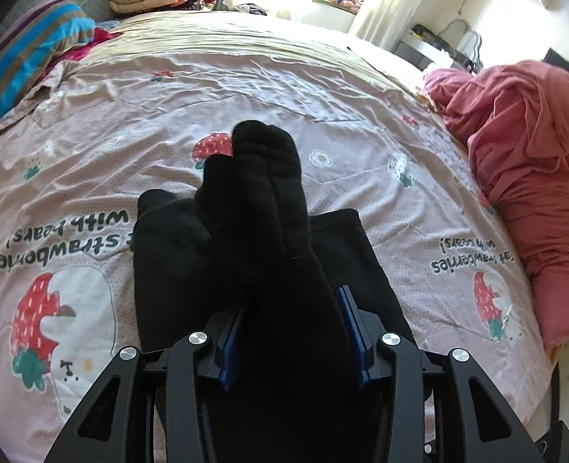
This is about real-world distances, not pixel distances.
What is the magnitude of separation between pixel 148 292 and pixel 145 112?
0.971 feet

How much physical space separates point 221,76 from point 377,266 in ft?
1.426

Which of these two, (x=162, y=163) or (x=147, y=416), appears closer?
(x=147, y=416)

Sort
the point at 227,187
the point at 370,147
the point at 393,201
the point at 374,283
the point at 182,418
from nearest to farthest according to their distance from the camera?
the point at 182,418
the point at 227,187
the point at 374,283
the point at 393,201
the point at 370,147

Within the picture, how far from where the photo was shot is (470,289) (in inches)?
10.57

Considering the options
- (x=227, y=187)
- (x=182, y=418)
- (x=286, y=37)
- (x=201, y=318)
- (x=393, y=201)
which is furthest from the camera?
(x=286, y=37)

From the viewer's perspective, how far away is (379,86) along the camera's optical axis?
538 mm

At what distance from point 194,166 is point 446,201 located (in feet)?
1.340

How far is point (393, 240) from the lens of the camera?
28.1cm

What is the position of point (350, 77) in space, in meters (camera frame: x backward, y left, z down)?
(-0.511, -0.164, -0.396)

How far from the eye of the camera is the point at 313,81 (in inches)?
18.29

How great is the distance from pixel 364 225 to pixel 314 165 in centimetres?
10.6

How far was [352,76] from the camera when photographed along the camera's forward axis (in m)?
0.515

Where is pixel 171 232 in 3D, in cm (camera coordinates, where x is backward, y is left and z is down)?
(-16.6, 8.4, 0.1)

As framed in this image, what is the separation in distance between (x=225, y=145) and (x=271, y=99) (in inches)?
5.99

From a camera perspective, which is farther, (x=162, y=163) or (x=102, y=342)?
(x=162, y=163)

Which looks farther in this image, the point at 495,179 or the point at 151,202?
the point at 495,179

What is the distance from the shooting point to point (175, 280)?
0.497ft

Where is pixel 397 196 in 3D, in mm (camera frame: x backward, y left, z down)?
(-325, -165, -52)

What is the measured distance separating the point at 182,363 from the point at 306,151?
1.032 feet

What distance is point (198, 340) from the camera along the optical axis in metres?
0.075

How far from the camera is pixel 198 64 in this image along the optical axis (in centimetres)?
39.5

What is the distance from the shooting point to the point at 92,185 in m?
0.210
